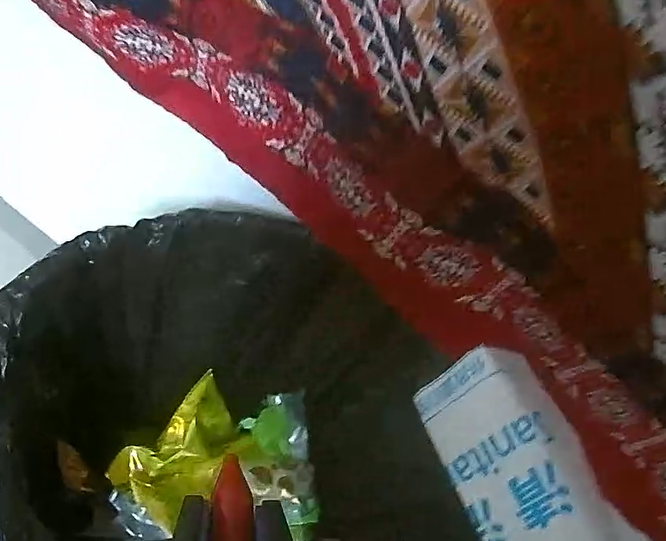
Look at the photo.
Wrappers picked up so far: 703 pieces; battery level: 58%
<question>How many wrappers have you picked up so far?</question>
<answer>I have picked up 703 pieces so far.</answer>
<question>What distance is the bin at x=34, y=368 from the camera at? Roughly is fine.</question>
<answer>roughly 30 cm</answer>
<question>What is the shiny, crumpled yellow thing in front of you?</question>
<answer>It looks like a crumpled foil wrapper.</answer>
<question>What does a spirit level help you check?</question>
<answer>Whether a surface is level</answer>
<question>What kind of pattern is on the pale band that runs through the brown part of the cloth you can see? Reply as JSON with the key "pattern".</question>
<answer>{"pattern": "diamonds"}</answer>
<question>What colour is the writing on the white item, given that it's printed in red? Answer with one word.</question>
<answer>Blue</answer>
